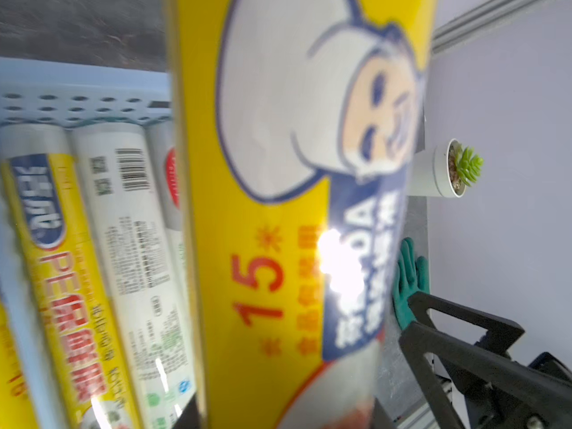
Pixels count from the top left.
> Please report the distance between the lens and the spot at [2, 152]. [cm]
16.7
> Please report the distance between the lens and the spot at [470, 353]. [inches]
5.7
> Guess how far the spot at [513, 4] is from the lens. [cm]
62.9
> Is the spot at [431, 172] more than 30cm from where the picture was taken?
yes
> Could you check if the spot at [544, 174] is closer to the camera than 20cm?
no
